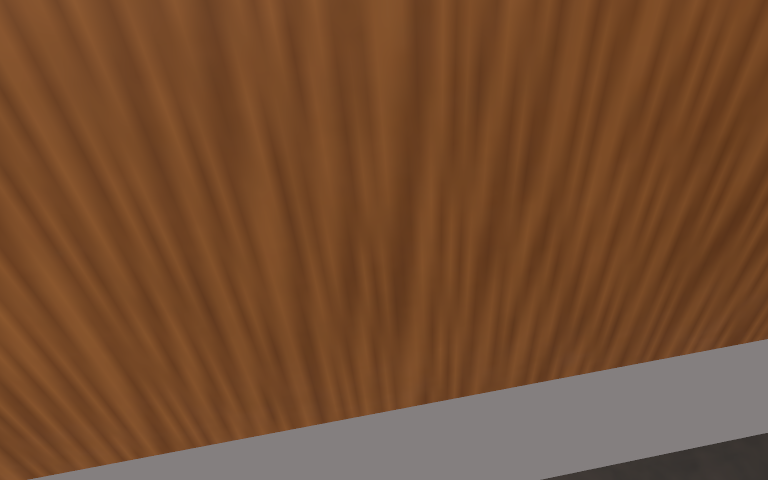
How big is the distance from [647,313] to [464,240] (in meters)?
0.477

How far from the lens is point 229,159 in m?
0.638

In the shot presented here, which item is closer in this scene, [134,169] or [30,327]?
[134,169]

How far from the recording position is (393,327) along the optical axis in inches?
35.42

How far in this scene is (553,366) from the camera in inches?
42.06

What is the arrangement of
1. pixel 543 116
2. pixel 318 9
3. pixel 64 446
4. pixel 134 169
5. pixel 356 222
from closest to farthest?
pixel 318 9
pixel 134 169
pixel 543 116
pixel 356 222
pixel 64 446

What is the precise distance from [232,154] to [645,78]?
553 millimetres

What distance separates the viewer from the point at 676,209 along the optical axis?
32.66 inches

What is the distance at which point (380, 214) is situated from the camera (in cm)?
73.3

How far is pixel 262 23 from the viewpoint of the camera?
1.779 feet

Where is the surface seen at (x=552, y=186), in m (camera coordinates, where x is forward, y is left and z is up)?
(0.754, -0.256, 0.081)

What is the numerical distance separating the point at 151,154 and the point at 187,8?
185 millimetres

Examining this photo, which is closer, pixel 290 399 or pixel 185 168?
pixel 185 168

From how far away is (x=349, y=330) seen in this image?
2.903 ft

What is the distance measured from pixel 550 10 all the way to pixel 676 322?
2.490ft

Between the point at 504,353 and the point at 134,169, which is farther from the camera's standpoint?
the point at 504,353

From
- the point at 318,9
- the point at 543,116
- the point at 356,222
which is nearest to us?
the point at 318,9

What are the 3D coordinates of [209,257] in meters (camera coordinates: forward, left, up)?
(0.731, 0.256, -0.026)

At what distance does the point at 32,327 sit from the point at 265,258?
0.373 m

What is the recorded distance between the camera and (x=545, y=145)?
70.5cm

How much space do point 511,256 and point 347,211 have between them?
29.9 cm

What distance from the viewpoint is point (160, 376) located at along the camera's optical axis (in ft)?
2.882

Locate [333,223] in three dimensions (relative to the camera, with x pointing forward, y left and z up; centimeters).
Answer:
(73.0, 7.4, 2.4)
